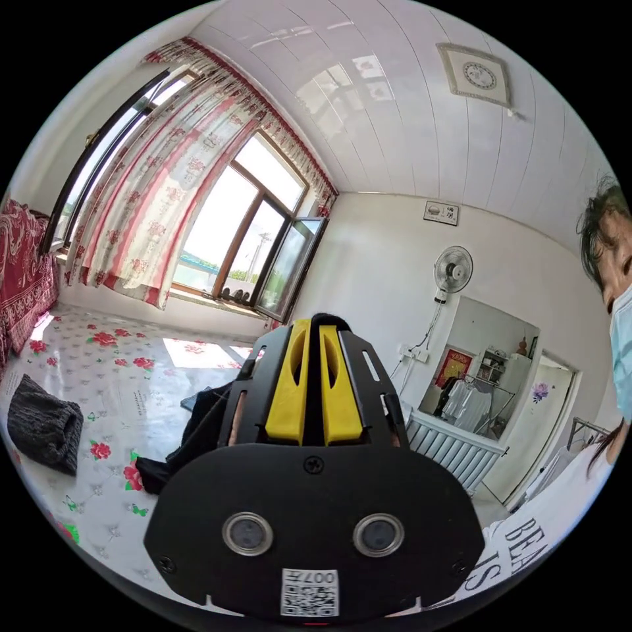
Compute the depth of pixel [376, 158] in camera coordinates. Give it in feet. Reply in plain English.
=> Around 6.1 ft.
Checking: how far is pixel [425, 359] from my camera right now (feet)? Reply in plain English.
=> Its depth is about 6.3 ft.
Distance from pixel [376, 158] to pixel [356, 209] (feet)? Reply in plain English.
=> Estimated: 3.0 ft.
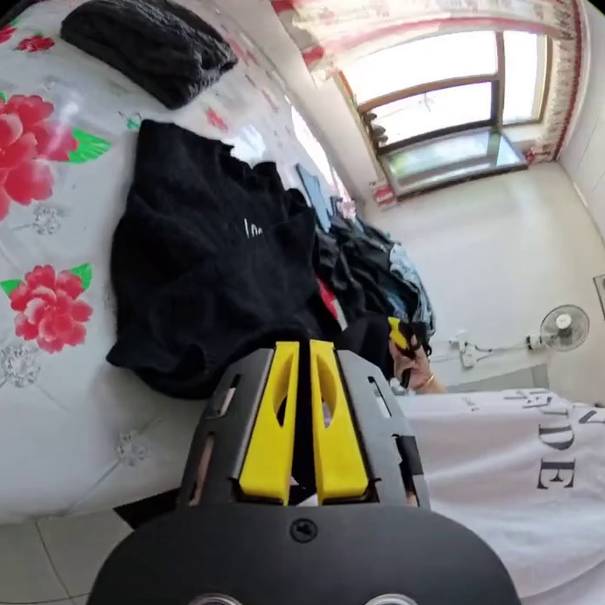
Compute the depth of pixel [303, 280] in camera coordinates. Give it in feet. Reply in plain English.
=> Around 2.0 ft.
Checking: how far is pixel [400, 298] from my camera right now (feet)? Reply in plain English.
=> Its depth is about 3.6 ft.
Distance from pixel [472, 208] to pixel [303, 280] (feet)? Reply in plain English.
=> Estimated: 9.1 ft.
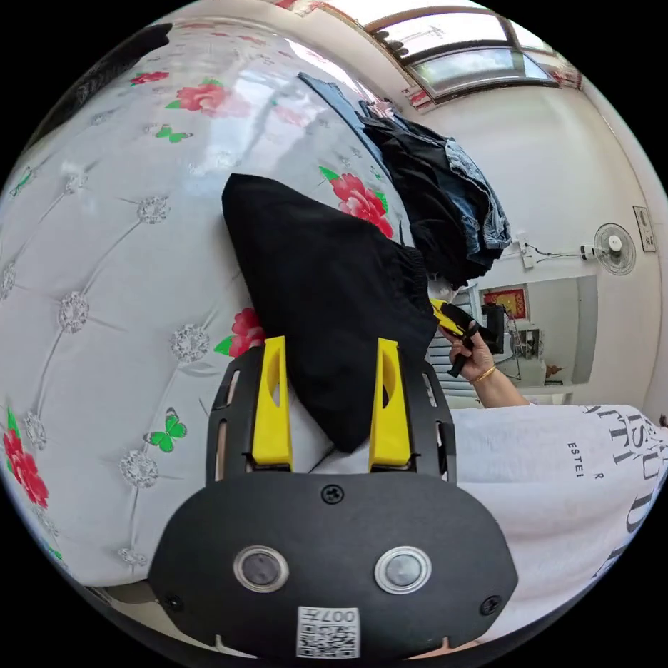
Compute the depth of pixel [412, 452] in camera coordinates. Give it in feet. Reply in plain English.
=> Around 0.2 ft.
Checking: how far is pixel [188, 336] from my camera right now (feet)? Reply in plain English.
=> Its depth is about 0.5 ft.
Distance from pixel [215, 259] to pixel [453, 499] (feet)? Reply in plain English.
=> Estimated: 0.8 ft.
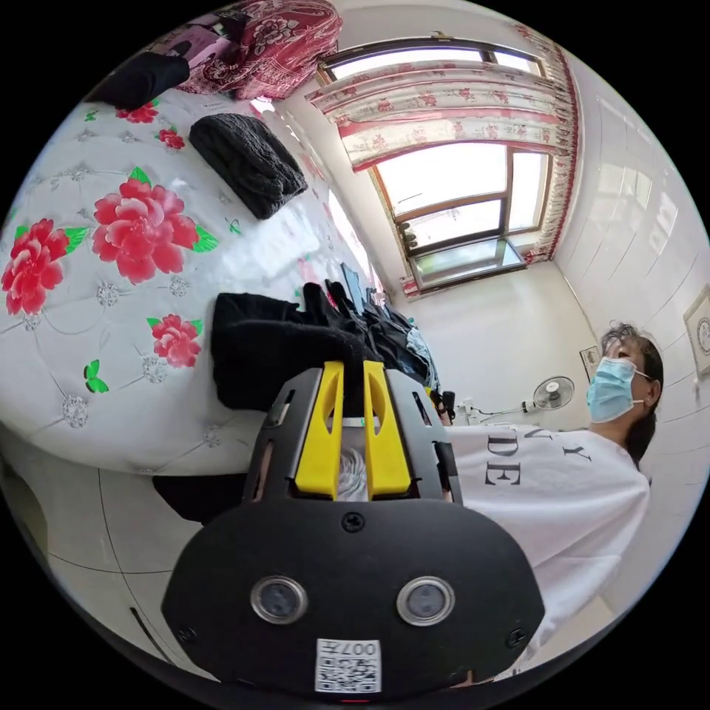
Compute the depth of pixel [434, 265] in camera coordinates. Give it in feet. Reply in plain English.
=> Around 9.5 ft.
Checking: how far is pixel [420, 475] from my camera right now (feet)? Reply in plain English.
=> Its depth is about 0.2 ft.
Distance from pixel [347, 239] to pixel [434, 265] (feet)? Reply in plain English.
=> Estimated: 6.2 ft.
